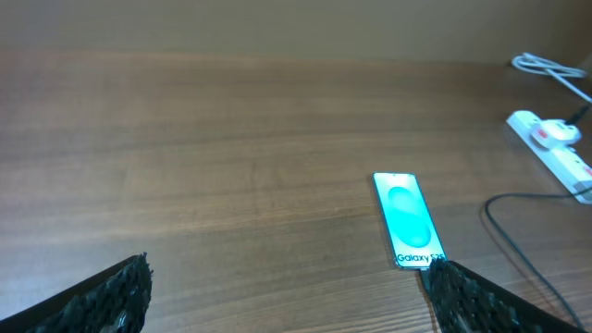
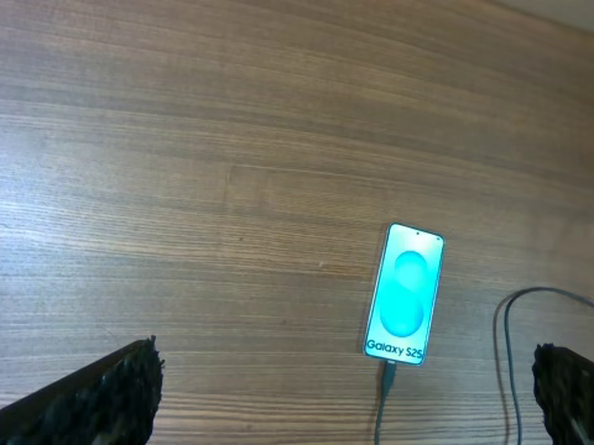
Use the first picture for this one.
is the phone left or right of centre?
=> right
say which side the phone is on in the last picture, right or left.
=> right
